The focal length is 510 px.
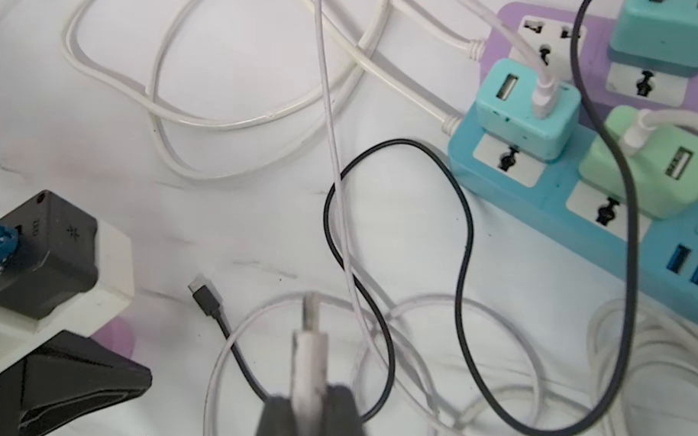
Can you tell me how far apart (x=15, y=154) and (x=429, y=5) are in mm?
354

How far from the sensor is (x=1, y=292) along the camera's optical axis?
162mm

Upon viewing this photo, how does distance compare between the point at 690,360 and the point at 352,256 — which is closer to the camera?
the point at 690,360

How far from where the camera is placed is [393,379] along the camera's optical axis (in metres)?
0.281

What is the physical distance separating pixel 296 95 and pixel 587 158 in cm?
19.2

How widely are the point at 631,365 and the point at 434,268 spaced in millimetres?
97

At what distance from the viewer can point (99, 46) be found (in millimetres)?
412

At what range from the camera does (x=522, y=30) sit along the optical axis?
295 mm

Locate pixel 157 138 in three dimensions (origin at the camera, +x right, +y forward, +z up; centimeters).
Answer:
(-14.5, 36.7, 5.6)

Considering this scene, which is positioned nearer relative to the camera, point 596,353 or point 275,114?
point 596,353

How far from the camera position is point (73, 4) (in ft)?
1.427

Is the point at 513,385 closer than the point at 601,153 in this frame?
No

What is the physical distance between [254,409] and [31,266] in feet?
0.575

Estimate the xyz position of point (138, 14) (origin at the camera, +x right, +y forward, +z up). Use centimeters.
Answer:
(-18.5, 41.2, 16.7)

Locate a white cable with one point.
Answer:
(307, 350)

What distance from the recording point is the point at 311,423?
3.55 inches

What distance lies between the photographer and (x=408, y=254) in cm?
30.9

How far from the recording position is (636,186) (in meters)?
0.225
